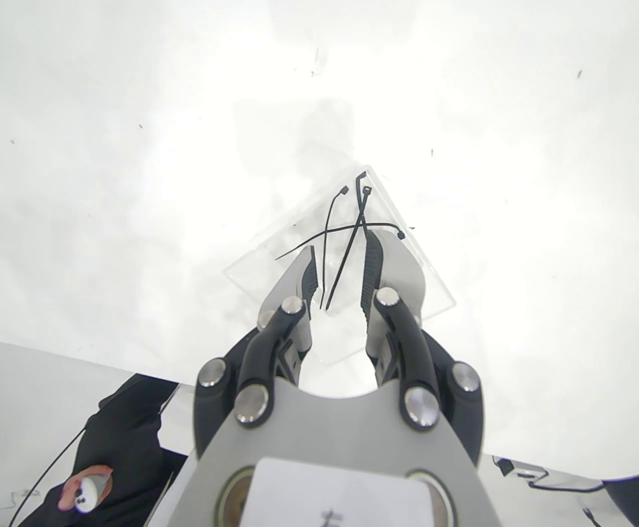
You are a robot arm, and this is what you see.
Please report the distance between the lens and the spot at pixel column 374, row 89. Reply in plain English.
117 mm or so.
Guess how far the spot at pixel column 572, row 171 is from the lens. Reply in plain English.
The camera is 134 mm from the spot at pixel column 572, row 171.
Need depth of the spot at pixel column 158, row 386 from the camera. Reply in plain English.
662 mm or so.
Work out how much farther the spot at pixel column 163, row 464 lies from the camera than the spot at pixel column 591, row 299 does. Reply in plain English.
Around 503 mm, I think.
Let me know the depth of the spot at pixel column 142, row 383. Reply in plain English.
Maybe 644 mm.
